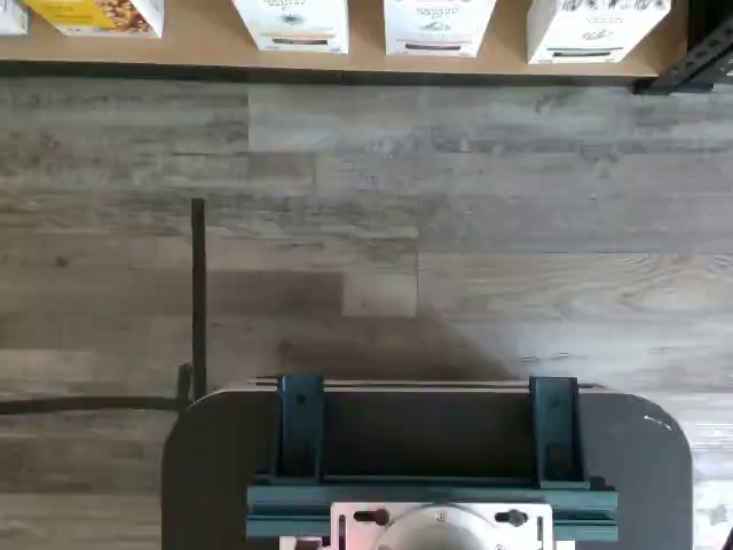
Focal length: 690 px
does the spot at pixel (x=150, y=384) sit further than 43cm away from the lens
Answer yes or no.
Yes
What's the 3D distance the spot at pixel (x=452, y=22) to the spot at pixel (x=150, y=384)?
64.7cm
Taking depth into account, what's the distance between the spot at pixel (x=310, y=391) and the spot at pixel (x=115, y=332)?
49.2cm
